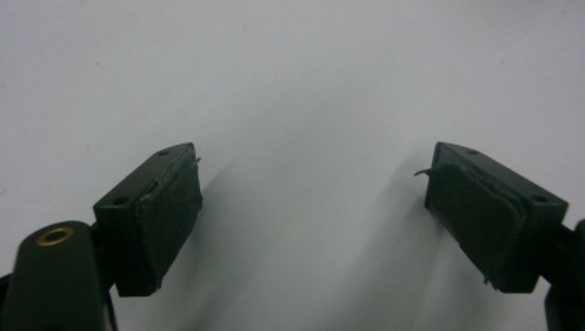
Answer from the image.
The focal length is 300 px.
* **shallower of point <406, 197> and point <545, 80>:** point <406, 197>
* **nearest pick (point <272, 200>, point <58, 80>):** point <272, 200>
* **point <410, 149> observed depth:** 11.2 centimeters
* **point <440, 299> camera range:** 8.9 centimeters
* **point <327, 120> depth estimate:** 11.7 centimeters
